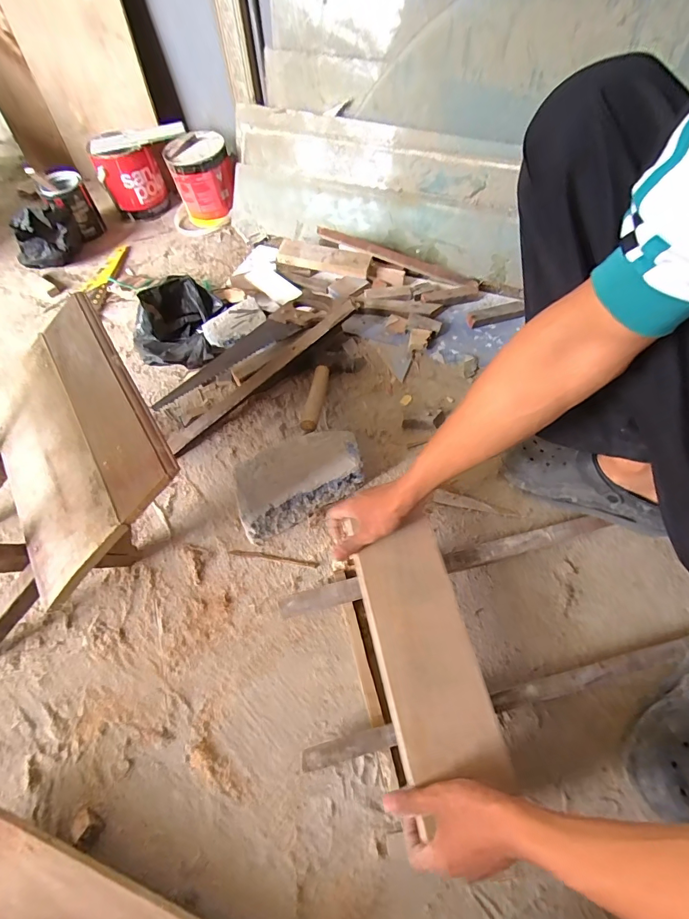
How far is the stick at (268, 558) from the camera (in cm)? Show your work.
Endpoints: (228, 550), (319, 564)
Physical size ~ 14.2 cm
Size in the image = sqrt((319 - 228)**2 + (564 - 550)**2) = 92 px
Focal length ~ 400 px
Distance = focal length * physical size / size in the image = 400 * 14.2 / 92 = 61.7 cm
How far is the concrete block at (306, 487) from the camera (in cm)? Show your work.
Endpoints: (238, 509), (359, 449)
Physical size ~ 21.7 cm
Size in the image = sqrt((359 - 238)**2 + (509 - 449)**2) = 135 px
Distance = focal length * physical size / size in the image = 400 * 21.7 / 135 = 64.3 cm
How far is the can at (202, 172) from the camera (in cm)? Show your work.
Endpoints: (185, 134), (223, 223)
Physical size ~ 25.2 cm
Size in the image = sqrt((223 - 185)**2 + (223 - 134)**2) = 97 px
Distance = focal length * physical size / size in the image = 400 * 25.2 / 97 = 103.9 cm
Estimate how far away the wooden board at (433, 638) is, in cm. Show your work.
Endpoints: (418, 516), (503, 790)
Physical size ~ 35.3 cm
Size in the image = sqrt((503 - 418)**2 + (790 - 516)**2) = 287 px
Distance = focal length * physical size / size in the image = 400 * 35.3 / 287 = 49.2 cm
